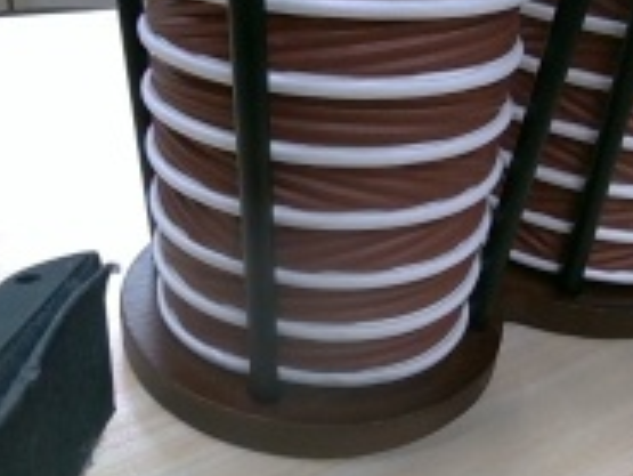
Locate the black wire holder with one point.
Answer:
(248, 128)

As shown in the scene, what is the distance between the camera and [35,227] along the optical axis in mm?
254

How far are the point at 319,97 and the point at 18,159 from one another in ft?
0.65

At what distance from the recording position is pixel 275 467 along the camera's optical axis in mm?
171

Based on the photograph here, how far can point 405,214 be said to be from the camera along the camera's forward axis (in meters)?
0.15

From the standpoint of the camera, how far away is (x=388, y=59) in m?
0.14

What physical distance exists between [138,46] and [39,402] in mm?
121

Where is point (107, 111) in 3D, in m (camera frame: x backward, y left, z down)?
(-0.351, 0.099, -0.060)

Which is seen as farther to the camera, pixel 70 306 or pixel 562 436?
pixel 562 436

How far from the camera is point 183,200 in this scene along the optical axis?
0.17 meters

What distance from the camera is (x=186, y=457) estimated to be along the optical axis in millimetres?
172

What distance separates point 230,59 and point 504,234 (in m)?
0.09

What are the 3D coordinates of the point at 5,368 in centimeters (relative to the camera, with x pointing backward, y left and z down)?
(-7.3, 3.1, 1.3)

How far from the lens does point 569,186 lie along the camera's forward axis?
211mm

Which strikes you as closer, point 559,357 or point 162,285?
point 162,285

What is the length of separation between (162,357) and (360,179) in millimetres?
72

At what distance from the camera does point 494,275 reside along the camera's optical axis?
197 mm

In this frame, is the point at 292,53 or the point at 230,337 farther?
the point at 230,337
